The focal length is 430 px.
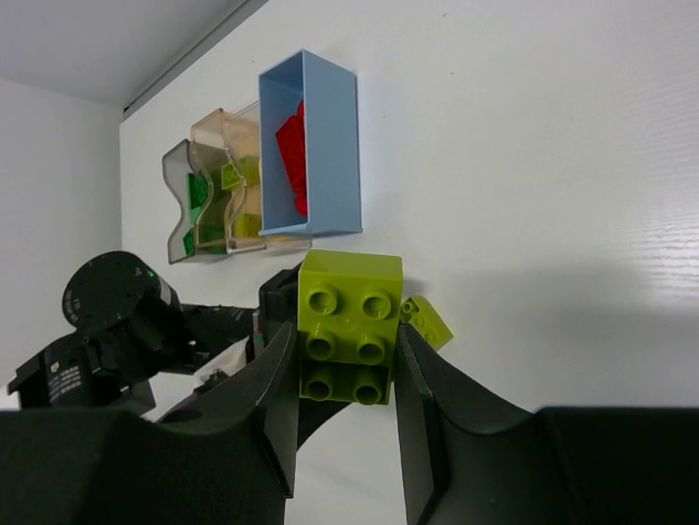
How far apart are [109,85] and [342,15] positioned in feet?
2.212

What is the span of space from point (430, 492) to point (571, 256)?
0.265m

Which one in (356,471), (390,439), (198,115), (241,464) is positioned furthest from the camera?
(198,115)

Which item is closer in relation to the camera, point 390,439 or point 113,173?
point 390,439

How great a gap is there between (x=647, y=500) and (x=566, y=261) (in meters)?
0.302

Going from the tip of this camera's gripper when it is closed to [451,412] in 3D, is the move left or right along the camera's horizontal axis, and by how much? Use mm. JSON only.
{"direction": "right", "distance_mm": 18}

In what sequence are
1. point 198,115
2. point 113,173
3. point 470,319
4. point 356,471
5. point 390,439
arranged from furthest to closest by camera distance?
1. point 113,173
2. point 198,115
3. point 356,471
4. point 390,439
5. point 470,319

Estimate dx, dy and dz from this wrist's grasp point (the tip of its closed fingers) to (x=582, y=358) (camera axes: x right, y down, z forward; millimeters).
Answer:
(159, 41, 147)

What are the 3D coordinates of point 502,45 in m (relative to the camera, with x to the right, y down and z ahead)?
(0.115, -0.175, 0.336)

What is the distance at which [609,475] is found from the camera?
0.032m

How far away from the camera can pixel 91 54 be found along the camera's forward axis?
0.770m

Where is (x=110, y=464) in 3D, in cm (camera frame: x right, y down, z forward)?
(-2.1, 1.7, 3.6)

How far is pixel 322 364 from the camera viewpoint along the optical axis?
0.141 metres

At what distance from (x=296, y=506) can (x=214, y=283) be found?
0.326 meters

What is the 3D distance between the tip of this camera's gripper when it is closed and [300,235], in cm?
32.1

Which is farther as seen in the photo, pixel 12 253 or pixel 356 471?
pixel 12 253

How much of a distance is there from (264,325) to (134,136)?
30.47 inches

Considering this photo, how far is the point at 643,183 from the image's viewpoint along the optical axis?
0.889 ft

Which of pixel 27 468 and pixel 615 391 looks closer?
pixel 27 468

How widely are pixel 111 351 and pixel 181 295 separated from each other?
0.440m

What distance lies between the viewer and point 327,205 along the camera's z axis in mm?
404

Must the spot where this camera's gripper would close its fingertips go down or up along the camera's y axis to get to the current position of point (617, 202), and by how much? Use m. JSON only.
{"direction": "up", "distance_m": 0.064}

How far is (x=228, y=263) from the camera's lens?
61.6 centimetres

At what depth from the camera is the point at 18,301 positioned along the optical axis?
0.860m

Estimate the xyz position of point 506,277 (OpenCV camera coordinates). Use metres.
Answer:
(0.116, 0.007, 0.334)

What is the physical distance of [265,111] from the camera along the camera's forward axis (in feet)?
1.447

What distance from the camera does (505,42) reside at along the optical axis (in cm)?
33.5
